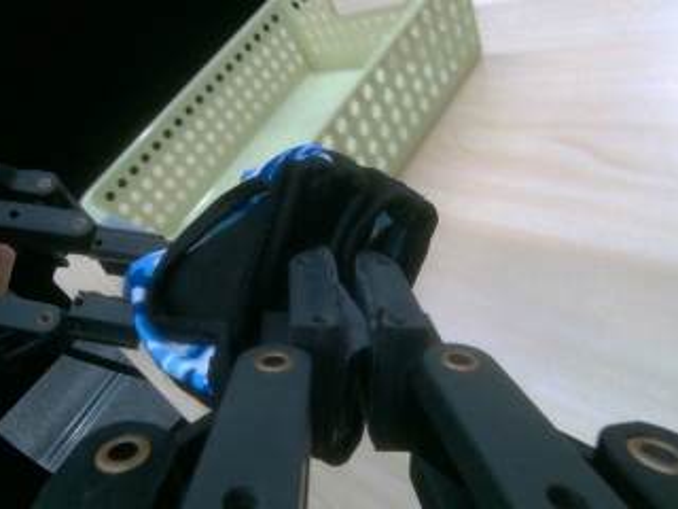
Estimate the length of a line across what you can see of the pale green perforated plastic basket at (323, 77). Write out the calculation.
Physical size: about 29.2 cm
Edges: (129, 145), (478, 47)
Apparent size = sqrt((478 - 129)^2 + (145 - 47)^2) = 362 px
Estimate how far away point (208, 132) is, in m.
0.434
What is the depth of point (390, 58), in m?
0.286
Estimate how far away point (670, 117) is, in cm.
24.5
